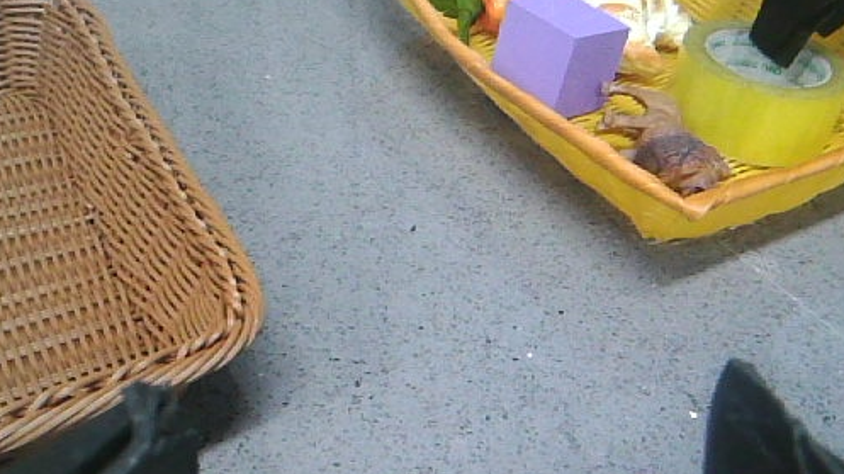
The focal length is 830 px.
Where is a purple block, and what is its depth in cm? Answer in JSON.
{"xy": [561, 46], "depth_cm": 51.4}
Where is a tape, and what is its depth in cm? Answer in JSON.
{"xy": [768, 114], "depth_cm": 51.1}
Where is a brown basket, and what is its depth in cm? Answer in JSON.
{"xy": [89, 270], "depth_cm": 39.9}
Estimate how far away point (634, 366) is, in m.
0.404
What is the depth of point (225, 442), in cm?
35.0
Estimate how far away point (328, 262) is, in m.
0.440
